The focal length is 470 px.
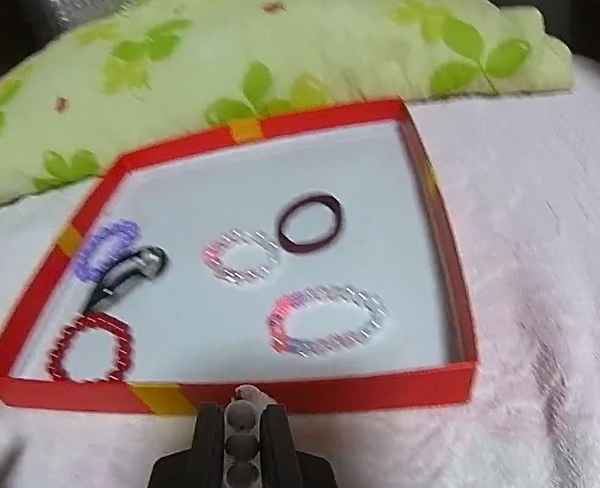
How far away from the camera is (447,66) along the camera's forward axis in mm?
403

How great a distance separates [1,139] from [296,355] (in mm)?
474

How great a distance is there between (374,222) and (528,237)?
99mm

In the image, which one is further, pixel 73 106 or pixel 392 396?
pixel 73 106

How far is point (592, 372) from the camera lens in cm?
18.3

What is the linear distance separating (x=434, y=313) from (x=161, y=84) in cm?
36.0

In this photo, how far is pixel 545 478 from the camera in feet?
0.497

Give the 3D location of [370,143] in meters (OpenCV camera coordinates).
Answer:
(0.059, -0.082, 0.371)

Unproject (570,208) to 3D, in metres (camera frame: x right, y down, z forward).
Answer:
(0.184, -0.028, 0.276)

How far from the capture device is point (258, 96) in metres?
0.431

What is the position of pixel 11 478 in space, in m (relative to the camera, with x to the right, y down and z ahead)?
(-0.155, 0.126, 0.194)

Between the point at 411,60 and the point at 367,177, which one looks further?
the point at 411,60

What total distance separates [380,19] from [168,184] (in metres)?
0.255

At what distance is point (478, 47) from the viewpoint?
15.44 inches

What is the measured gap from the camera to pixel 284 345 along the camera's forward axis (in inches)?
8.95

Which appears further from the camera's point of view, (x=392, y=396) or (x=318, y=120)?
(x=318, y=120)

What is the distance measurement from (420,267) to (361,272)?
3.3 cm

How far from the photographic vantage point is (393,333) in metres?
0.223

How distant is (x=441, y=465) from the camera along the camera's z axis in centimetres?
16.8

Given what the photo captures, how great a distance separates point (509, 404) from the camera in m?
0.184

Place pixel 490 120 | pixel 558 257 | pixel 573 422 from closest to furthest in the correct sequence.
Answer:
pixel 573 422, pixel 558 257, pixel 490 120

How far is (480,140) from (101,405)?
0.339 meters

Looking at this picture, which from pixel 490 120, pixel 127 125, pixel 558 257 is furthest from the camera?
pixel 127 125
